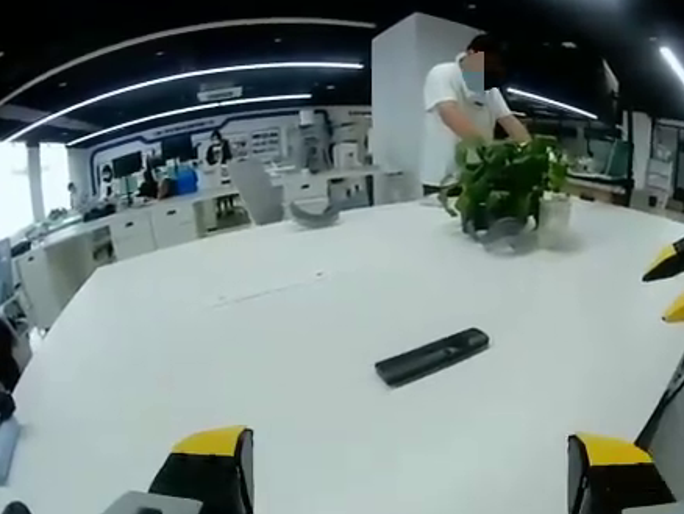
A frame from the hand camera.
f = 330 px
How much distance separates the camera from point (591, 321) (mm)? 384 mm
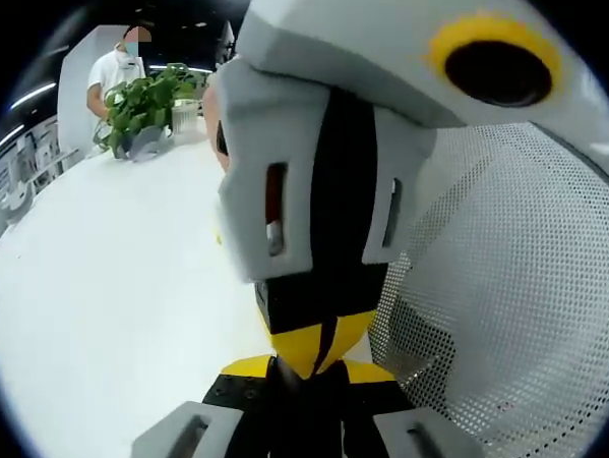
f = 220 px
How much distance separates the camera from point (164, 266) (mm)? 165 mm
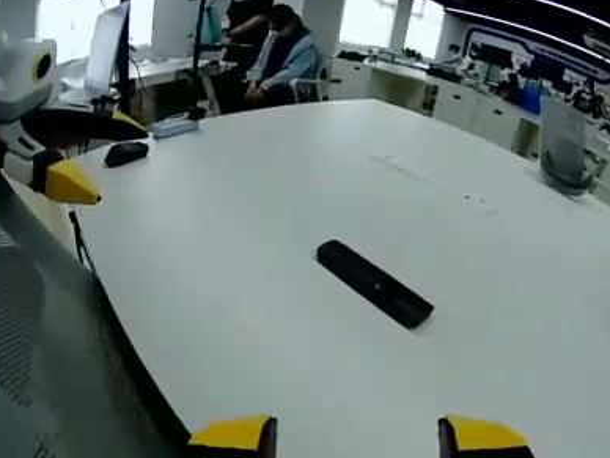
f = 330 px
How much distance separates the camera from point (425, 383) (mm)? 257 mm
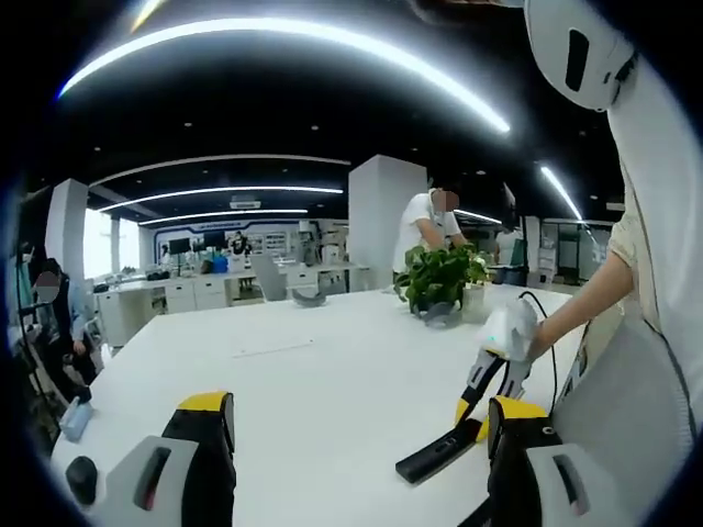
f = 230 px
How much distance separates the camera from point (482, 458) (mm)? 215 mm
